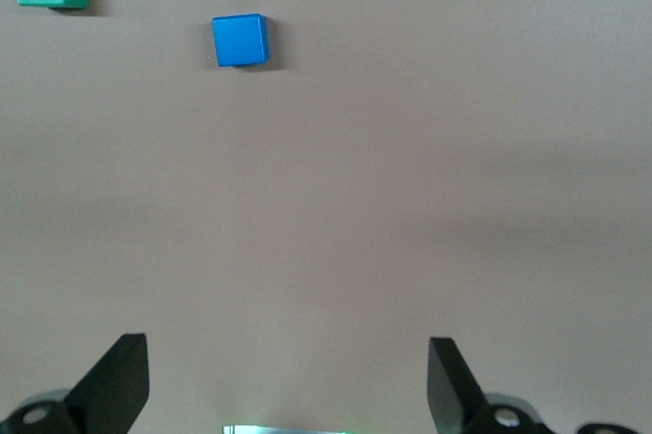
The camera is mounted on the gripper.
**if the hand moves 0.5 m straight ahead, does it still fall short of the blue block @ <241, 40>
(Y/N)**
N

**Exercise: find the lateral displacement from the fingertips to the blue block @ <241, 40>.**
0.071 m left

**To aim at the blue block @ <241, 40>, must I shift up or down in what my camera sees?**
up

